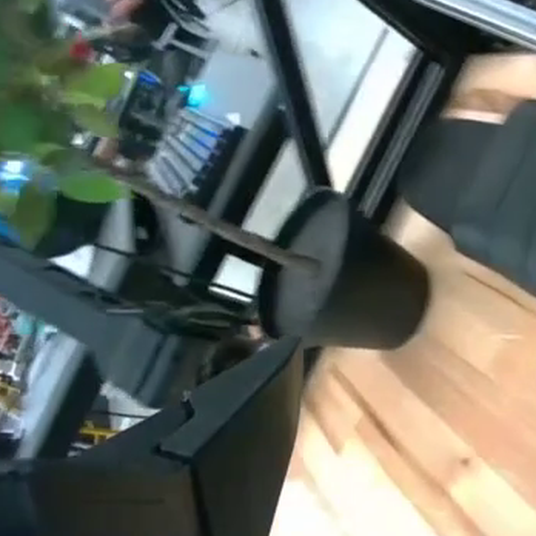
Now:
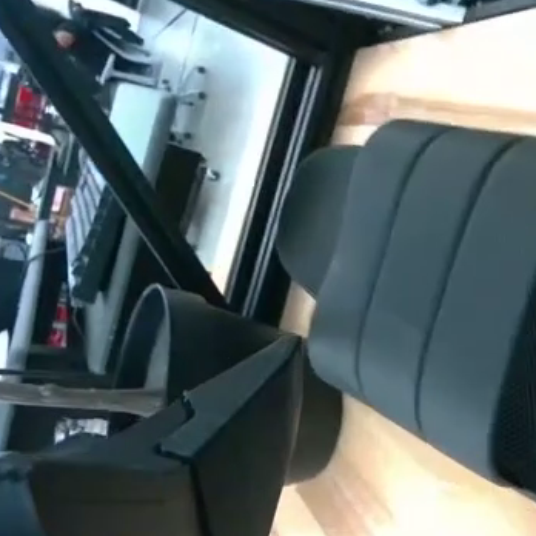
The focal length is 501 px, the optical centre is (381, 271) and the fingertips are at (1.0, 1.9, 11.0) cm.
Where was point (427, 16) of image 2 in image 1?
out of view
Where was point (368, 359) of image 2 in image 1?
[494, 237]
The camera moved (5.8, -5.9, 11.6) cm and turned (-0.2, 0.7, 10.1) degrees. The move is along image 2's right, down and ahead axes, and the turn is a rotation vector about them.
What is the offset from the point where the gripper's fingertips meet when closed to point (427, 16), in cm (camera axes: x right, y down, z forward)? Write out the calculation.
Same point in image 1: out of view, so can't triangulate
Depth by eye: about 25.9 cm
Right of the camera = (x - centre x) * depth / focal length = (427 - 381) * 25.9 / 501 = 2.4 cm
Down from the camera = (y - centre y) * depth / focal length = (16 - 271) * 25.9 / 501 = -13.2 cm
Offset = (right, down, depth) - fingertips = (2.4, -13.2, 25.9) - (1.0, 1.9, 11.0) = (1.4, -15.1, 14.9) cm
Is that point where the fingertips would close? no
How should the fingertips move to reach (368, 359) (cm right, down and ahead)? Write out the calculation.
Same point in image 1: (494, 237)
Lens distortion: small
Without the rotation = (494, 237) rotated by (0.2, -0.7, -10.1) degrees = (480, 217)
Parallax in y = 217 - 359 = -142 px
Pixels from centre = 217 - 271 = -54 px
Depth = (focal length * move down - pixels from centre * move ahead) / parallax = (501 * (-5.9) - (-54) * 11.6) / (-142) = (-2955.9 - (-626.4)) / (-142) = -2329.5 / (-142) = 16.4 cm
Right of the camera = (x - centre x) * depth / focal length = (368 - 381) * 16.4 / 501 = -0.4 cm
Down from the camera = (y - centre y) * depth / focal length = (359 - 271) * 16.4 / 501 = 2.9 cm
Offset = (right, down, depth) - fingertips = (-0.4, 2.9, 16.4) - (1.0, 1.9, 11.0) = (-1.4, 1.0, 5.4) cm
Is that point where the fingertips would close? no
